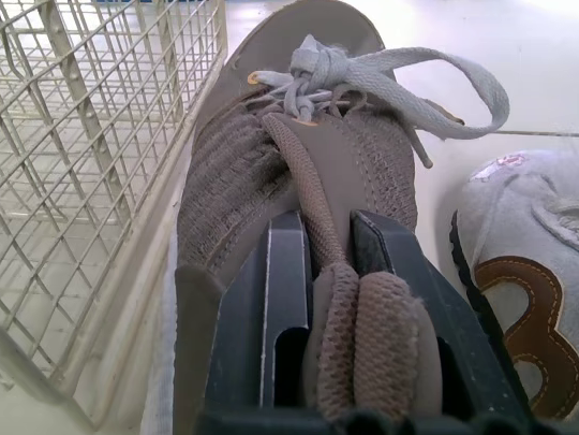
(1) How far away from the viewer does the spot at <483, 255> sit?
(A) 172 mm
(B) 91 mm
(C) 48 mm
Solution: A
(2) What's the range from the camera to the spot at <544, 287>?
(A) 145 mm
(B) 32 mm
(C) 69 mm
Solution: A
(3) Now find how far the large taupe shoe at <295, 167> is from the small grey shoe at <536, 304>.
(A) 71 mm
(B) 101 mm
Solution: B
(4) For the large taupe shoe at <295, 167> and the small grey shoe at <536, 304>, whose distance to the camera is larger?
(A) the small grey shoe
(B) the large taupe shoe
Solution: A
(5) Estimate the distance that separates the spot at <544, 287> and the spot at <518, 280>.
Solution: 9 mm
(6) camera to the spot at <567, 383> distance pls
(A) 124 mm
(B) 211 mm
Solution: A
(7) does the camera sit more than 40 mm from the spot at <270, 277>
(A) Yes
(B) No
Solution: A
